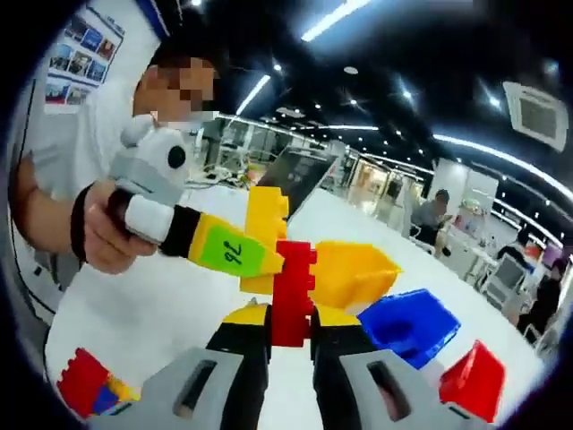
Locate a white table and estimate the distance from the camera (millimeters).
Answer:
(143, 309), 160mm
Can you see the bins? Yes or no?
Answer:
yes
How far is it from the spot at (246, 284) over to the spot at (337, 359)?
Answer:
66mm or so.
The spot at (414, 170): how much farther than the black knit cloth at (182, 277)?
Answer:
There isn't a black knit cloth in this view.
